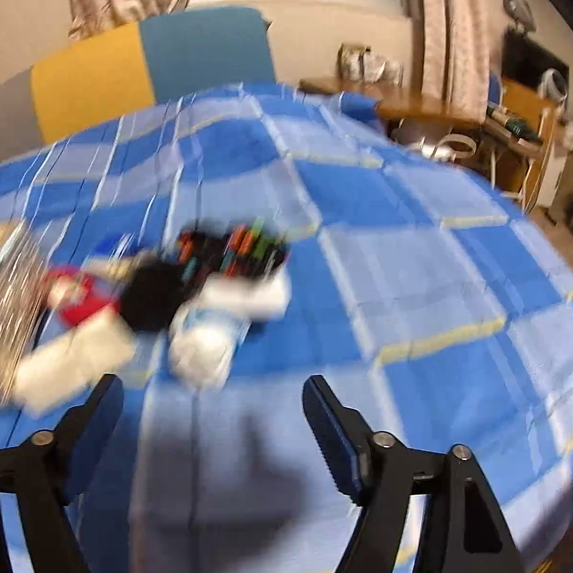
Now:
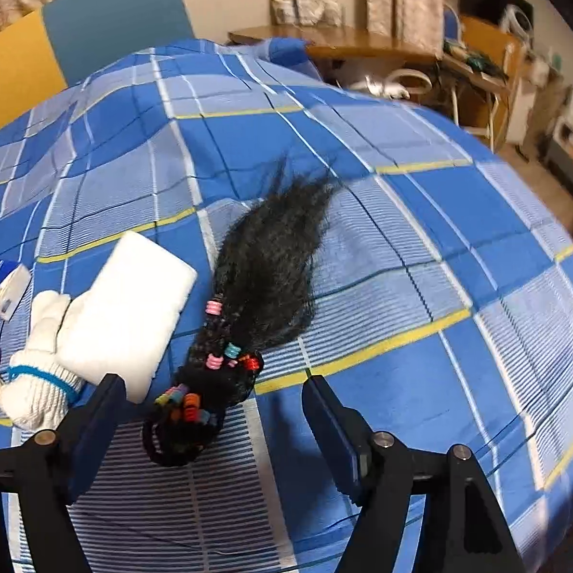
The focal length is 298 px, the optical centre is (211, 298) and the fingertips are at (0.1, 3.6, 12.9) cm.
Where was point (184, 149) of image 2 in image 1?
[298, 179]
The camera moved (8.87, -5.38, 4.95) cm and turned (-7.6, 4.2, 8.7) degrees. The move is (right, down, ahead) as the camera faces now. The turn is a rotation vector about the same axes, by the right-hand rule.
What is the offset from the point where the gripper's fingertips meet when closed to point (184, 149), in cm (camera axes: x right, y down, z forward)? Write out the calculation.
Same point in image 1: (298, 179)
Lens distortion: too large to triangulate
Depth ≈ 29.6 cm
Right of the camera ≈ -3.0 cm
Down from the camera ≈ -16.4 cm
From the fingertips = (right, down, depth) - fingertips = (-3.0, -16.4, 29.6) - (0.1, 3.6, 12.9) = (-3.1, -20.0, 16.7) cm
If I closed now, would that point be between the fingertips? no
